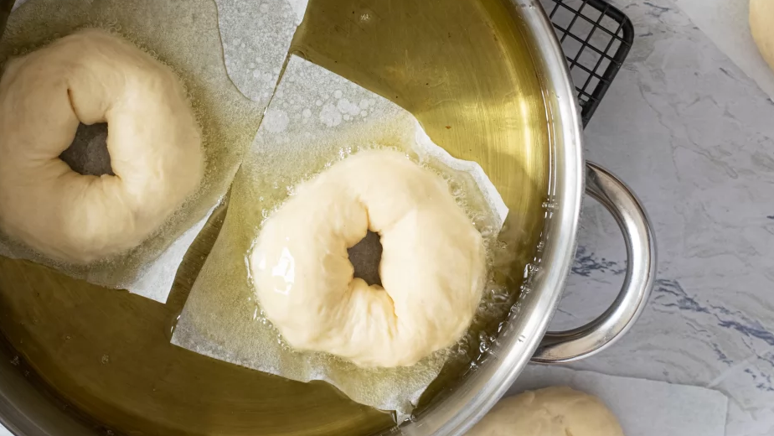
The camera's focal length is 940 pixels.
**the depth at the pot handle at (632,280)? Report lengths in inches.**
roughly 15.1 in

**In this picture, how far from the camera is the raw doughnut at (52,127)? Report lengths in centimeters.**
roughly 38.4 cm

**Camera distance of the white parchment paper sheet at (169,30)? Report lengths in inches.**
roughly 16.1 in

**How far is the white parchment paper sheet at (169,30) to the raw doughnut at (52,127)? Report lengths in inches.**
roughly 2.6 in

